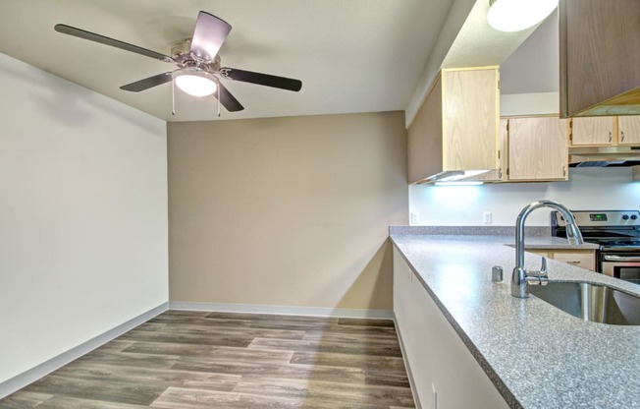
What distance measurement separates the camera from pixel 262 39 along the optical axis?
1.91 m

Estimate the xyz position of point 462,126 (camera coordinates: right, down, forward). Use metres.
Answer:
(0.93, -0.51, 1.86)

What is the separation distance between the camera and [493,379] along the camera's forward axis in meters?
0.67

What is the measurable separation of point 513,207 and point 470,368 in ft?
8.98

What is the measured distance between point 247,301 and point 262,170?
5.34 ft

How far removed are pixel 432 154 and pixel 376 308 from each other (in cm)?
202

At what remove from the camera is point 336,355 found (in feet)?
8.33

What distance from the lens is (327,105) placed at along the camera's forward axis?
10.3 ft

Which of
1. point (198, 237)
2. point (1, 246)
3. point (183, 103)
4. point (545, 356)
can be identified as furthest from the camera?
point (198, 237)

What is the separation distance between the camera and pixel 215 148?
362 centimetres

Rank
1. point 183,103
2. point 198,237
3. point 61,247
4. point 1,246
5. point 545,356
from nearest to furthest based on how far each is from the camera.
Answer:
point 545,356
point 1,246
point 61,247
point 183,103
point 198,237

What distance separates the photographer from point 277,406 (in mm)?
1913

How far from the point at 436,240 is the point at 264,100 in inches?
88.1

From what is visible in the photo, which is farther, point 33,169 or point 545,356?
point 33,169

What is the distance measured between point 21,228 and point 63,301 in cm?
69

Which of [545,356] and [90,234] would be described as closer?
[545,356]

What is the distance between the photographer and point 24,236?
7.10 ft

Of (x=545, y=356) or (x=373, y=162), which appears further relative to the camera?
(x=373, y=162)

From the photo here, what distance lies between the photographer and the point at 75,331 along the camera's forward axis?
8.21 feet

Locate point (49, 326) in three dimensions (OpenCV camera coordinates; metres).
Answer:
(-2.17, 0.98, 2.30)

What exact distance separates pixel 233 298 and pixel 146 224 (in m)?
1.35

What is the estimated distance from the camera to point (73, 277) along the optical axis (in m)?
2.50

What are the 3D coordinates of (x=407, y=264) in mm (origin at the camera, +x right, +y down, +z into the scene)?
(631, 434, 2057)
